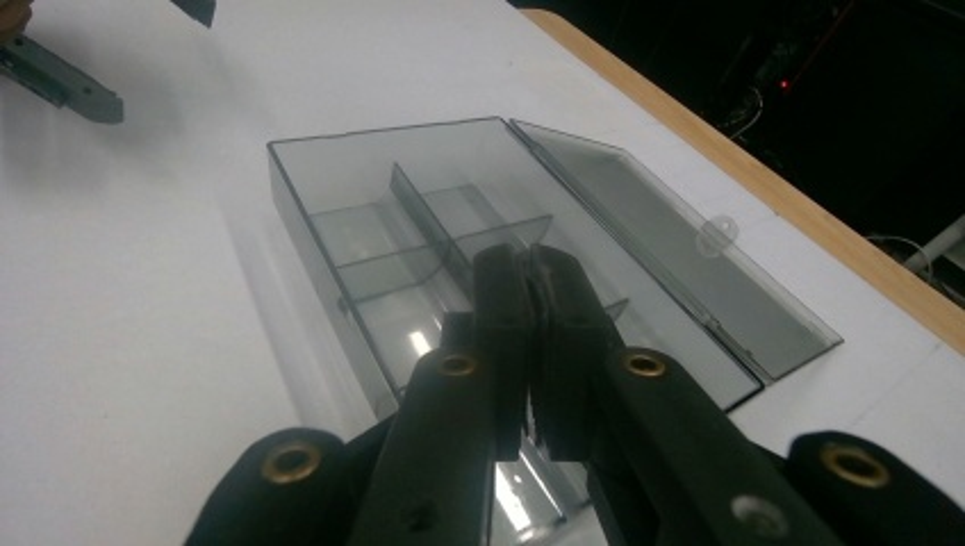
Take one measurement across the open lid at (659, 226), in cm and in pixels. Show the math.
Physical size ≈ 21.3 cm
Edges: (560, 132), (802, 363)
Apparent size = √((802 − 560)² + (363 − 132)²) = 335 px
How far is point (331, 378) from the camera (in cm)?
19.0
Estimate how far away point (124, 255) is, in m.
0.21
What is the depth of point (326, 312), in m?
0.20
